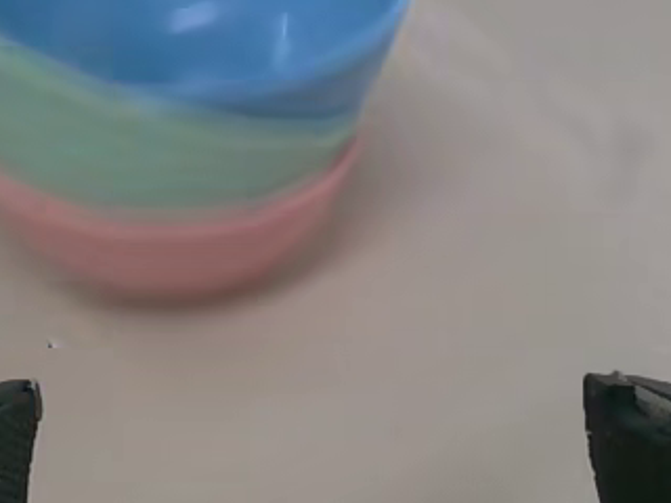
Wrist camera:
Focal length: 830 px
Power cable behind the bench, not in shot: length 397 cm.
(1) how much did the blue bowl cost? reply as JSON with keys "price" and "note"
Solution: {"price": null, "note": "can't tell the price from a photo"}
(2) Less than 40 centimetres between the lens and the green bowl located at (101, 126)? Reply YES or NO.
Solution: YES
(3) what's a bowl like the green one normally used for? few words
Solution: holding or serving food
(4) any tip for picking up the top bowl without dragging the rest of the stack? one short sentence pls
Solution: Pinch it by the rim and lift slowly straight up so the nested bowls don't come along.
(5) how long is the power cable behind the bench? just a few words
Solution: 397 cm
